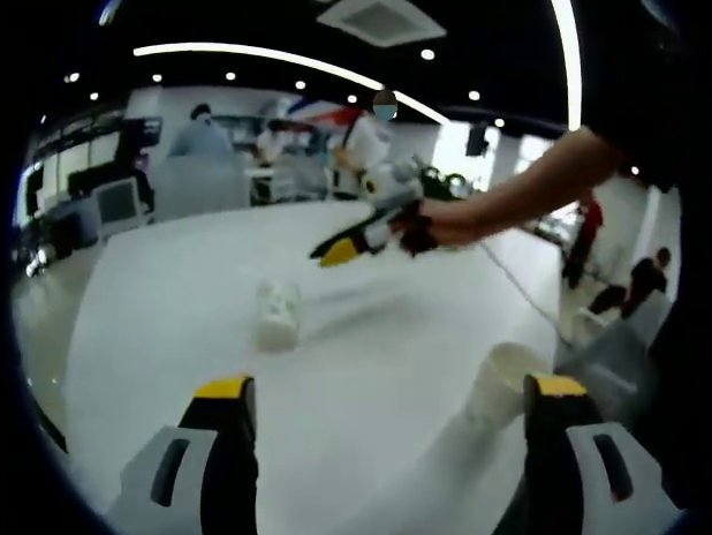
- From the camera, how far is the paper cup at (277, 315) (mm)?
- 305 mm
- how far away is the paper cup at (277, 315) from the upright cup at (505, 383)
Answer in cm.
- 27.1 cm
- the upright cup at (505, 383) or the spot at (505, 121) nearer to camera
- The upright cup at (505, 383)
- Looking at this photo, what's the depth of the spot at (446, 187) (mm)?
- 752 mm
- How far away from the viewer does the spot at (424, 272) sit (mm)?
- 616 mm
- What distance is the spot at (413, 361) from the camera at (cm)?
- 32.6 cm
